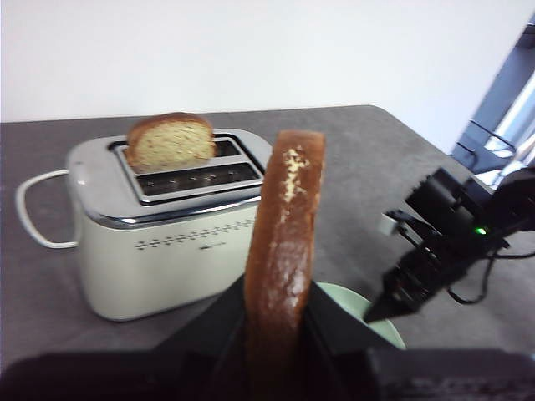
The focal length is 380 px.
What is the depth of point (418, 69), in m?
1.227
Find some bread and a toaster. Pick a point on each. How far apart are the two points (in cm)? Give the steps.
Bread: pixel (279, 262), depth ≈ 9.4 cm
Toaster: pixel (162, 240), depth ≈ 39.0 cm
Offset in the image plane ≈ 11.8 cm
Depth offset = 39.0 − 9.4 = 29.6 cm
Distance = √(offset in the image plane² + depth offset²) = √(11.8² + 29.6²) = 31.9 cm
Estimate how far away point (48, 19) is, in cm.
65.8
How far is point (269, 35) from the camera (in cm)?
88.3
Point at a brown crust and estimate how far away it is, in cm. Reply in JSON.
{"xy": [149, 123], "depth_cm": 41.9}
